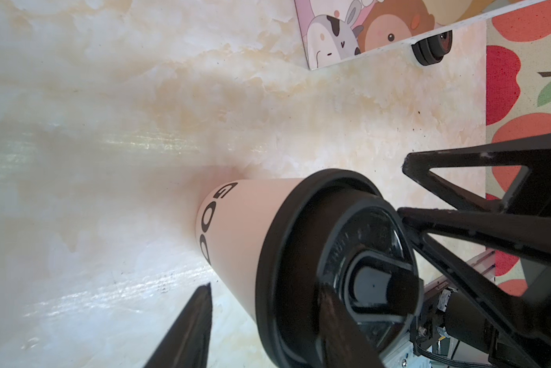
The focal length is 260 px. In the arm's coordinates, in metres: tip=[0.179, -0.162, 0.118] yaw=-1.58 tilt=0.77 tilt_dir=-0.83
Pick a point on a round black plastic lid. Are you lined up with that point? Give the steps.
Round black plastic lid: pixel (313, 242)
Going straight down, the gripper lands at: (250, 291)
Error right in the picture: about 0.020 m
Error up in the picture: about 0.016 m
Picture right, in the arm's axes = (cos(yaw), sin(yaw)) = (cos(-1.58), sin(-1.58)) = (-0.009, -1.000)
Picture up, in the arm's axes = (-sin(yaw), cos(yaw)) = (1.000, -0.009)
Move = error right * picture right + error up * picture up = 0.020 * (-0.009, -1.000) + 0.016 * (1.000, -0.009) = (0.016, -0.020) m
New position = tip + move = (0.179, -0.162) + (0.016, -0.020) = (0.195, -0.182) m
Length of the move = sqrt(0.016^2 + (-0.020)^2) = 0.026 m
Lined up (within 0.02 m)? 0.026 >= 0.02, so no
